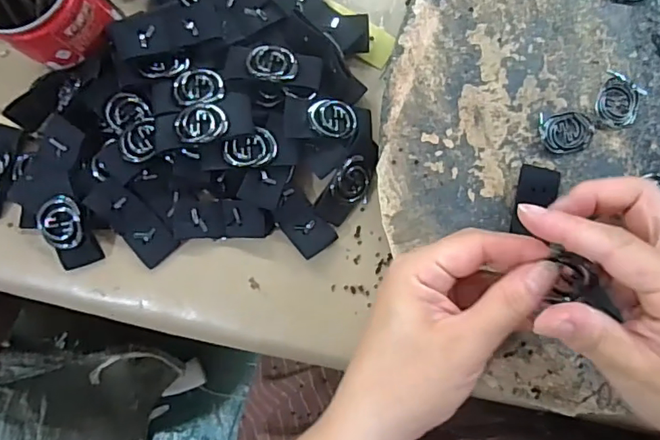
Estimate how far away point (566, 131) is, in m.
0.341
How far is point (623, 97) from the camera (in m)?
0.345
